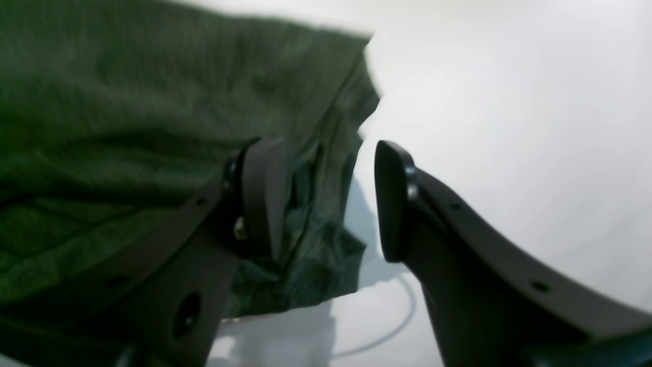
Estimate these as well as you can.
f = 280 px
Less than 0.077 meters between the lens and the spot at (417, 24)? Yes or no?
no
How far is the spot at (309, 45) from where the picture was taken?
0.143 meters
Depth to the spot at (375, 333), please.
0.215 meters
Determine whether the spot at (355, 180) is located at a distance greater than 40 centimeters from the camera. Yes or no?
no
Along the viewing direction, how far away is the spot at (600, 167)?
0.212 meters
